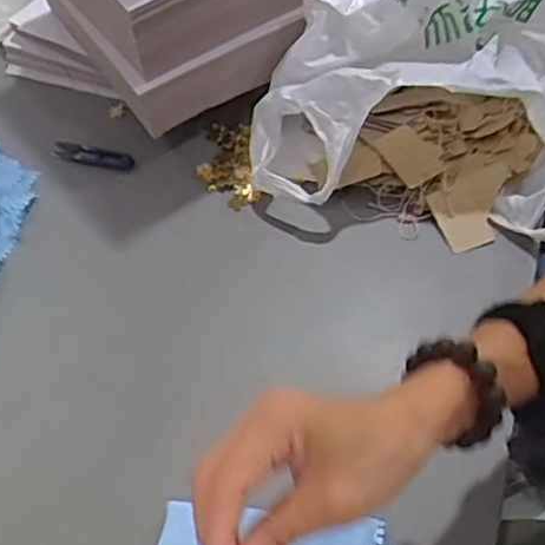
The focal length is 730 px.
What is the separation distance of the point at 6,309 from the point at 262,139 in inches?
11.58

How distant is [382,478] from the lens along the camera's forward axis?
360 mm

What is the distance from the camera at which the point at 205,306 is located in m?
0.682

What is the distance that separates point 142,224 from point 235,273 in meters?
0.112

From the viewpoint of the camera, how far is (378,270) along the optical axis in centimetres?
66.5

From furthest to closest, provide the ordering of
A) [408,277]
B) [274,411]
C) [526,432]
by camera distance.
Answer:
[408,277] → [526,432] → [274,411]

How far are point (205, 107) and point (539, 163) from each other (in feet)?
1.105

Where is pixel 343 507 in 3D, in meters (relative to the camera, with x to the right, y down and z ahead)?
(0.035, 0.115, 0.354)

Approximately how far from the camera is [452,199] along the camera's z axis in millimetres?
674

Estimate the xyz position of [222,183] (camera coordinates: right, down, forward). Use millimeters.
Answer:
(-51, -91, 739)

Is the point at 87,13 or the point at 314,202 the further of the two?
the point at 87,13

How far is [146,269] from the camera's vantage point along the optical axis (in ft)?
2.303

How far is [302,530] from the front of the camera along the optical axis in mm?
352

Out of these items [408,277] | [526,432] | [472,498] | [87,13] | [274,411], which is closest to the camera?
[274,411]

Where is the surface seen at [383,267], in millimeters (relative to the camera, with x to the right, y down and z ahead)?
(102, -5, 666)

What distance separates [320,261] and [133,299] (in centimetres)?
18.1

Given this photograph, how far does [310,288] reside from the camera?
2.201ft

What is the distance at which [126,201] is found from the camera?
2.431 feet

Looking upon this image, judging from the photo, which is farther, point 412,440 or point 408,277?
point 408,277

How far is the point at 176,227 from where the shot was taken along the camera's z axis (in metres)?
0.718

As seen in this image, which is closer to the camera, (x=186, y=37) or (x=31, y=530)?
(x=31, y=530)

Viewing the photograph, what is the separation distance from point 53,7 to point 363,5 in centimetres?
37.8

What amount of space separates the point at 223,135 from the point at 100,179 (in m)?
0.138
